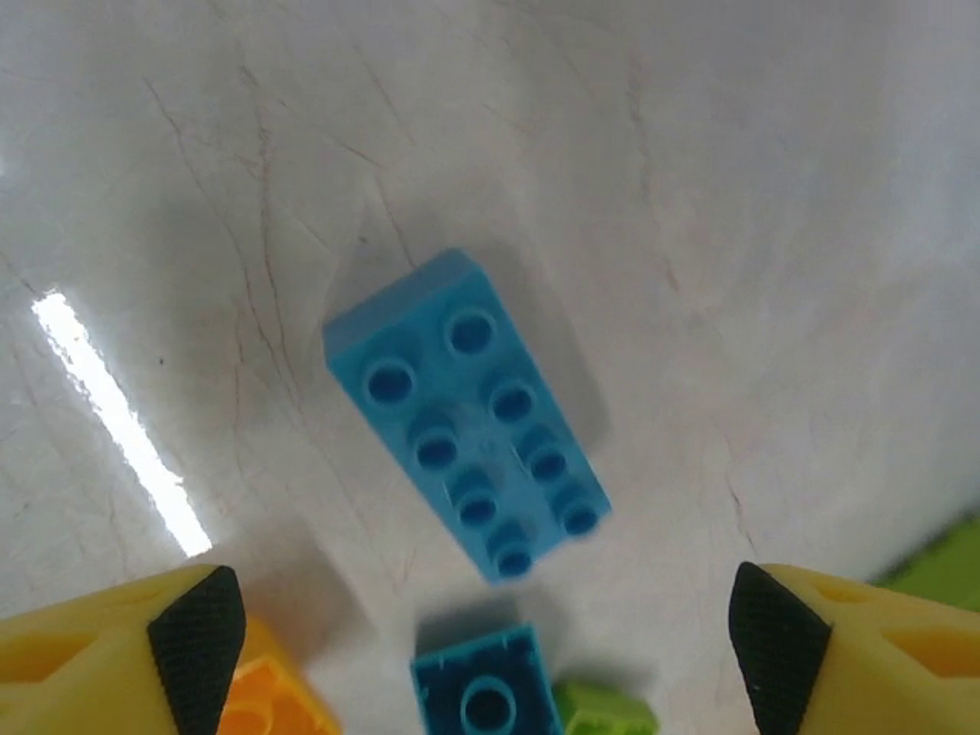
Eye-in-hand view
Query: Viewed from the camera, which direction does the blue lego brick at 431,359 move if it trades places with the green brick at 593,711: right or left?
A) left
B) right
Result: B
Query: If this photo were flipped vertically, top to bottom, would the blue lego brick at 431,359 be on the right or left side of the green brick at 593,711?
A) left
B) right
Result: A
Query: If the camera fired its flash, would the green brick at 593,711 catch more of that light than the blue lego brick at 431,359?
A) no
B) yes
Result: A
